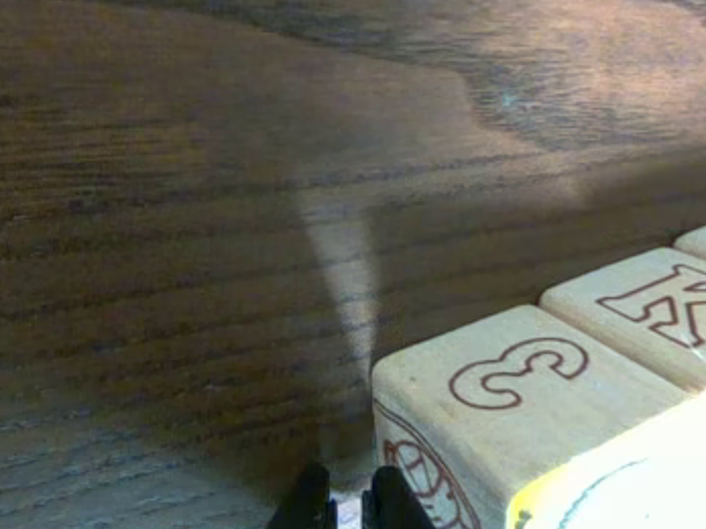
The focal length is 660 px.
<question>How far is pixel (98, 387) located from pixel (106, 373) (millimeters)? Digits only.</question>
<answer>2</answer>
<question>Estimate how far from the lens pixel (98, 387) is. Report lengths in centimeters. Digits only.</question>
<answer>7.6</answer>
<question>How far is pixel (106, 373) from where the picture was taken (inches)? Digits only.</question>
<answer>3.0</answer>
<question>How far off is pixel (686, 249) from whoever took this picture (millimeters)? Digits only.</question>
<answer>114</answer>
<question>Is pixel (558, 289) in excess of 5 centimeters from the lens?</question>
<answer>yep</answer>
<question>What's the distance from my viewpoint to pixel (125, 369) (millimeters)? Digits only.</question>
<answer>77</answer>
